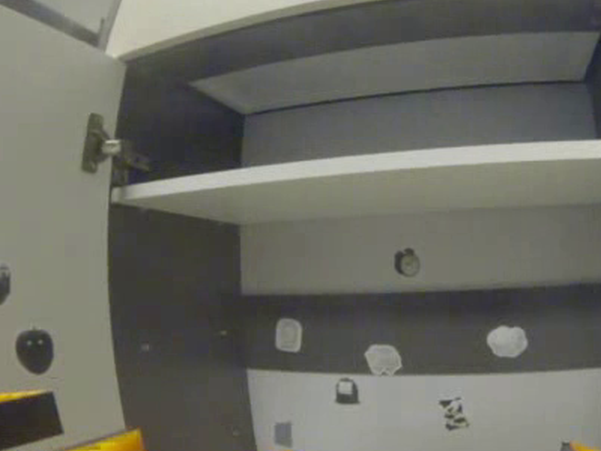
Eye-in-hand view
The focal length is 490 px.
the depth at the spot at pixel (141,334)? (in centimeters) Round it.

~50 cm

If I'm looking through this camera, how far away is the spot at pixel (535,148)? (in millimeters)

~313 mm

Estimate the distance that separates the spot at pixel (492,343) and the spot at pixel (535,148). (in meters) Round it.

~0.33 m

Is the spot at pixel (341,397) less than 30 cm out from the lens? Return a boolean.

False

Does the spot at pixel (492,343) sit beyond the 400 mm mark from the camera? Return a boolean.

True

